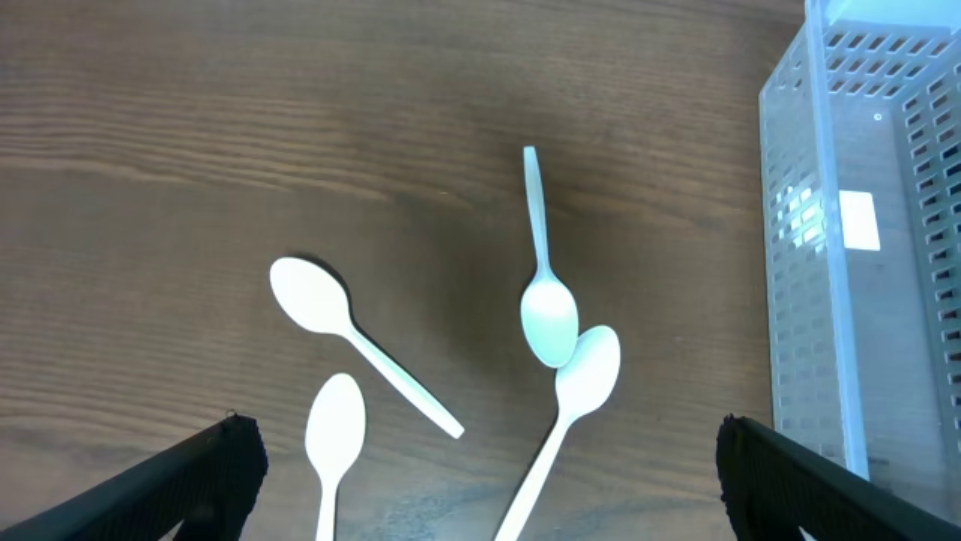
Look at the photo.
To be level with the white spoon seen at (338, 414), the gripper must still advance 16.9 cm.
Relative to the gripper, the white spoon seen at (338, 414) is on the left.
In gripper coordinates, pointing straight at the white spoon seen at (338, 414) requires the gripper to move down.
